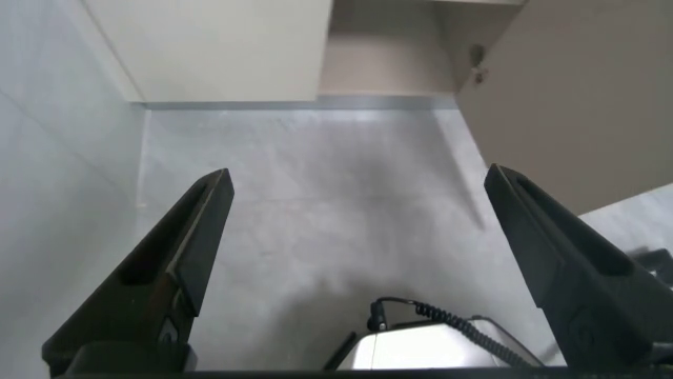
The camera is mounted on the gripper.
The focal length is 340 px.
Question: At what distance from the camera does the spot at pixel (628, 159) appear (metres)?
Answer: The depth is 0.526 m.

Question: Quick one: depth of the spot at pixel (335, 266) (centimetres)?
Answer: It's roughly 82.0 cm from the lens.

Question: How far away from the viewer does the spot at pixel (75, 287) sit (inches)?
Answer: The depth is 22.0 in.

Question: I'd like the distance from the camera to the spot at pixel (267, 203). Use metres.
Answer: The spot at pixel (267, 203) sits about 0.853 m away.

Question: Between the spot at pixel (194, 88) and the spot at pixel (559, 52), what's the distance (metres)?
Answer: It's about 0.725 m.

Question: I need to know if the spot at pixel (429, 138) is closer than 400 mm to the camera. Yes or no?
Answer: no

